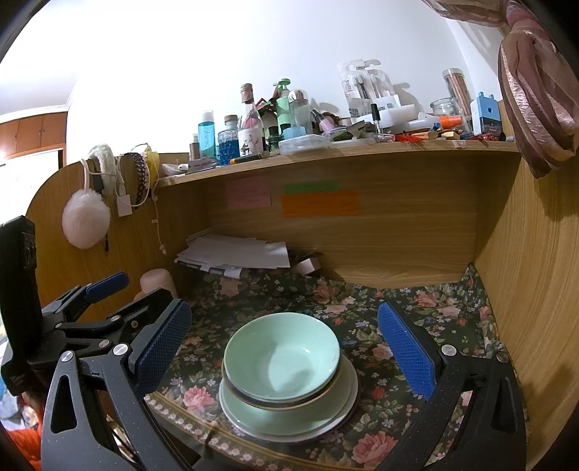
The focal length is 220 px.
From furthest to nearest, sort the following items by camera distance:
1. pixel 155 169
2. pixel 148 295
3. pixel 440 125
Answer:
pixel 155 169 → pixel 440 125 → pixel 148 295

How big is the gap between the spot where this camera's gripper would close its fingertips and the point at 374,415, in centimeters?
23.1

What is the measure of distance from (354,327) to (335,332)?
0.040 metres

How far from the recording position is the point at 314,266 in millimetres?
529

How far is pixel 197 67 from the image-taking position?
569 millimetres

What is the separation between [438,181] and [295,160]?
13.63 inches

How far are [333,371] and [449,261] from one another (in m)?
0.437

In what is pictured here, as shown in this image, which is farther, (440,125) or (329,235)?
(329,235)

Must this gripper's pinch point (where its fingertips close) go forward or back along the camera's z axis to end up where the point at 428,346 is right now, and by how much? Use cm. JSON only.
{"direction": "back", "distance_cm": 6.3}

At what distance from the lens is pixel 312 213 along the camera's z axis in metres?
0.555

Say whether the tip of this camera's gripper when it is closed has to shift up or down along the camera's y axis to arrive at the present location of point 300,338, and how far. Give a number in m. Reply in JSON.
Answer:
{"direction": "down", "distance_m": 0.100}

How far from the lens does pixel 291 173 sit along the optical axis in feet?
1.790

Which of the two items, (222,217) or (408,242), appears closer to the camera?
(408,242)

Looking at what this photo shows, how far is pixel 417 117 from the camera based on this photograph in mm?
304

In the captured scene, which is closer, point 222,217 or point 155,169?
point 155,169

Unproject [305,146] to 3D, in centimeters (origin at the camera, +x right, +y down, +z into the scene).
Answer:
(3.4, -13.3, 30.0)

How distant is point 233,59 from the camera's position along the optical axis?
20.35 inches

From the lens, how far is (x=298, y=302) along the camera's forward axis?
526mm

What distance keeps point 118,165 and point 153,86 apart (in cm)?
59.8

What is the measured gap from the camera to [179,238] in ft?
1.866

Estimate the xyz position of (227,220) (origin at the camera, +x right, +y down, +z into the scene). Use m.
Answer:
(-0.164, -0.060, 0.664)

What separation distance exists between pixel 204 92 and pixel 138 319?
0.730 m

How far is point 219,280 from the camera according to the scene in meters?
0.528

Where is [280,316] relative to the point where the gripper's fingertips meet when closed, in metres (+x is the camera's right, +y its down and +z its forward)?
(-0.002, 0.071, 0.177)

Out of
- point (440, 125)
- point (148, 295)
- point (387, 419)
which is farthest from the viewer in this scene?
point (440, 125)

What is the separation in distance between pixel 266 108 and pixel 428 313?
0.580m

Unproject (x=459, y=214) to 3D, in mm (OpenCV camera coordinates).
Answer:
(415, -62, 401)
